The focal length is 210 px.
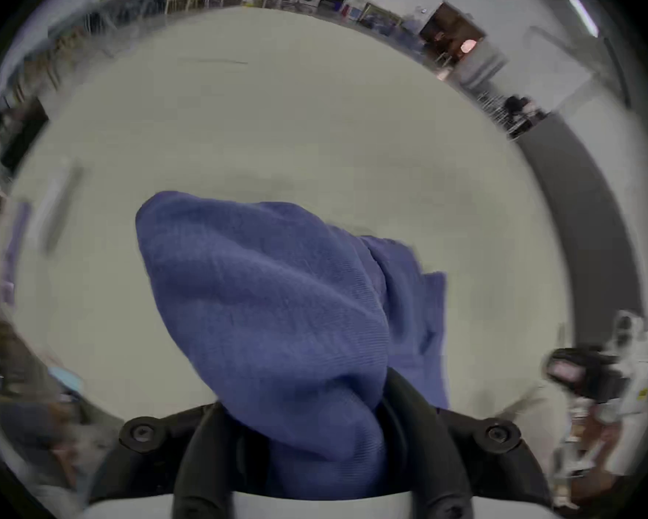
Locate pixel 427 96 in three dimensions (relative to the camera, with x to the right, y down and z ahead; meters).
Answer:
(0.354, -0.549, 0.512)

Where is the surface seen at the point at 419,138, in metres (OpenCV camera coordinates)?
(0.204, -0.256, 0.369)

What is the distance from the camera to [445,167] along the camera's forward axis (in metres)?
0.371

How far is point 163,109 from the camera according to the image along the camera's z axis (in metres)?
0.212

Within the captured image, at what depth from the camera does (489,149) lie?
0.583 metres

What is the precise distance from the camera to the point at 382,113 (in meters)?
0.350

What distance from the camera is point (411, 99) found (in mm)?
445

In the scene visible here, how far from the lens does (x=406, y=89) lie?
18.22 inches

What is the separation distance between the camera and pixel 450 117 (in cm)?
51.7

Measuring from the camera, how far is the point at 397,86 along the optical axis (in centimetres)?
44.4

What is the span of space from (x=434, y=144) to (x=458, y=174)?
0.292ft

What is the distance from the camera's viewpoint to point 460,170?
396 mm

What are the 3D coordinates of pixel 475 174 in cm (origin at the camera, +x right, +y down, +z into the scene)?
(39.5, -22.2, 42.6)
